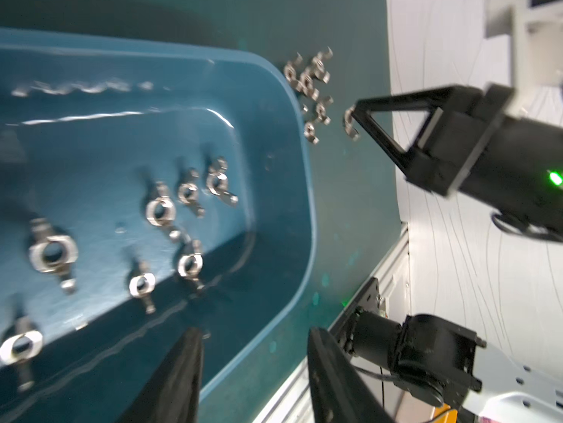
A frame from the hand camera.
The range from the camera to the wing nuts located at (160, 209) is 17.1 centimeters.
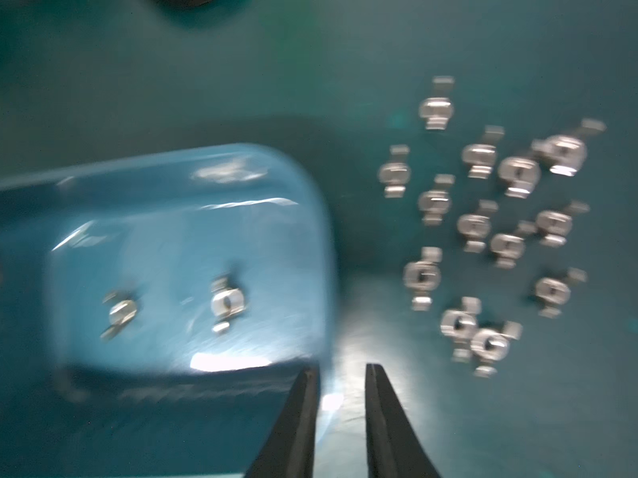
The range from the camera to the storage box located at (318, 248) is 20.5 centimeters.
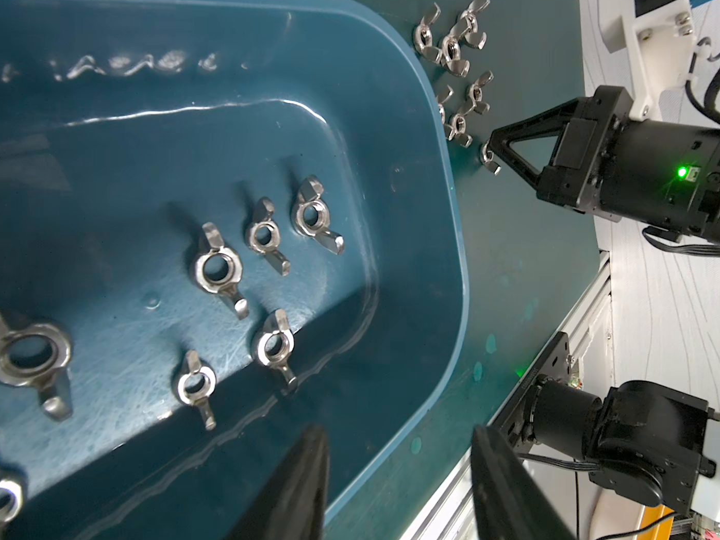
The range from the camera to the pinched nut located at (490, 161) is 28.3 centimeters.
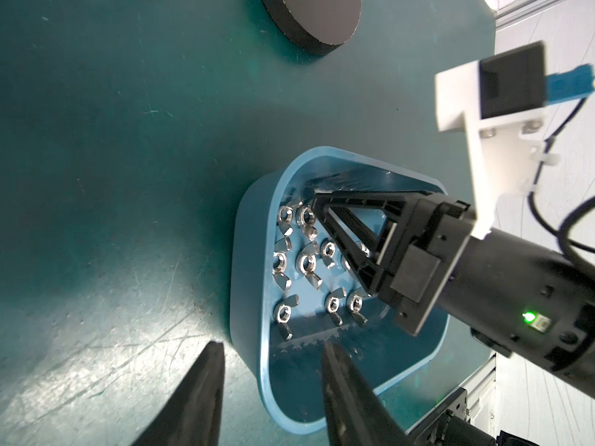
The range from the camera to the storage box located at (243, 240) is 15.8 centimeters.
